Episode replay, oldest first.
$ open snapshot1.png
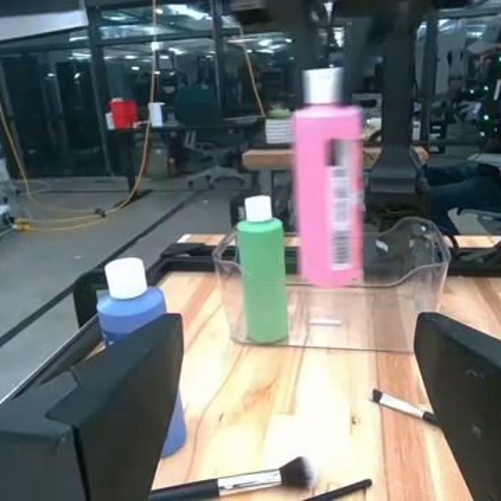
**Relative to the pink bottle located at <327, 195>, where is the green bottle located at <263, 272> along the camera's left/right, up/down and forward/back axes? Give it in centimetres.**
4.8 cm to the left; 6.2 cm down; 14.5 cm forward

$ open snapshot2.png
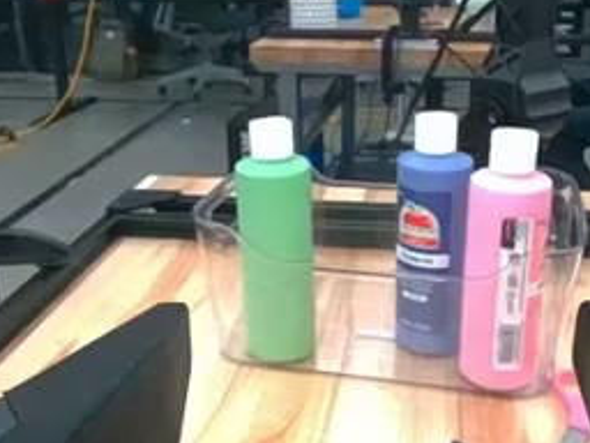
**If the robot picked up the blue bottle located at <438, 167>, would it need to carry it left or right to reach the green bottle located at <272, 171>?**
left

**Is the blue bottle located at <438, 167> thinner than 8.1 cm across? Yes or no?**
yes

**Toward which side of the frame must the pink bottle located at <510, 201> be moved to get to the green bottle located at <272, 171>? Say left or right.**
left

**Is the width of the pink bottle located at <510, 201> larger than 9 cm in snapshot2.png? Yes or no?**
no

